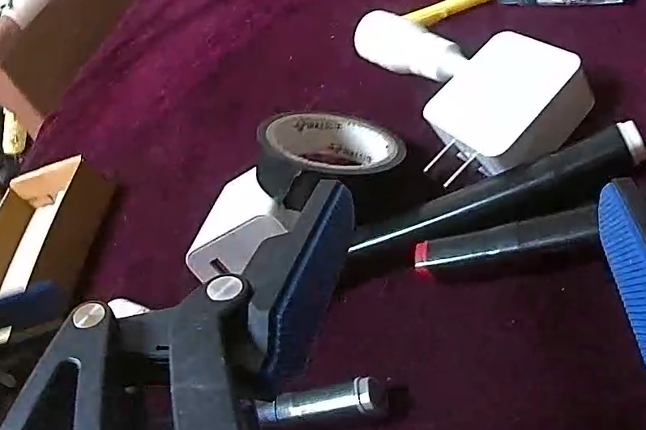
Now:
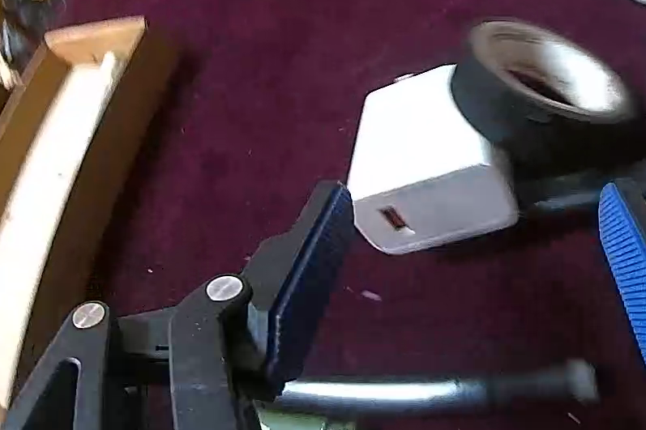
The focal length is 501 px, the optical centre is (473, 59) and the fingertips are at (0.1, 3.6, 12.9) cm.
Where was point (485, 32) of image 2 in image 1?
[281, 122]
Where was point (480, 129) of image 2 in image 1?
[271, 194]
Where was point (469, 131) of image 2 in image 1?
[265, 196]
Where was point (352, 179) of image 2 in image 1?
[195, 244]
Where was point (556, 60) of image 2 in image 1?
[353, 138]
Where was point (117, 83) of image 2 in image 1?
[58, 209]
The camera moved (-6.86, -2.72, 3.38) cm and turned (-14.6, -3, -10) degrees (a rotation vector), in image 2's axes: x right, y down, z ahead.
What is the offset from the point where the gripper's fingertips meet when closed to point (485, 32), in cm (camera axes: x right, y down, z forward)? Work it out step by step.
Same point in image 1: (281, 122)
Lens distortion: too large to triangulate
Depth ≈ 15.5 cm
Right of the camera = (x − centre x) × depth ÷ focal length = (485 − 473) × 15.5 ÷ 501 = 0.4 cm
Down from the camera = (y − centre y) × depth ÷ focal length = (32 − 59) × 15.5 ÷ 501 = -0.8 cm
From the fingertips = (right, down, depth) − fingertips = (0.4, -0.8, 15.5) − (0.1, 3.6, 12.9) = (0.3, -4.4, 2.6) cm
Is that point where the fingertips would close? no
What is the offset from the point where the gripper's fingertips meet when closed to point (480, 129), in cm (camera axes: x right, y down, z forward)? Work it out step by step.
Same point in image 1: (271, 194)
Lens distortion: too large to triangulate
Depth ≈ 13.8 cm
Right of the camera = (x − centre x) × depth ÷ focal length = (480 − 473) × 13.8 ÷ 501 = 0.2 cm
Down from the camera = (y − centre y) × depth ÷ focal length = (129 − 59) × 13.8 ÷ 501 = 1.9 cm
From the fingertips = (right, down, depth) − fingertips = (0.2, 1.9, 13.8) − (0.1, 3.6, 12.9) = (0.1, -1.7, 0.9) cm
Is that point where the fingertips would close? maybe
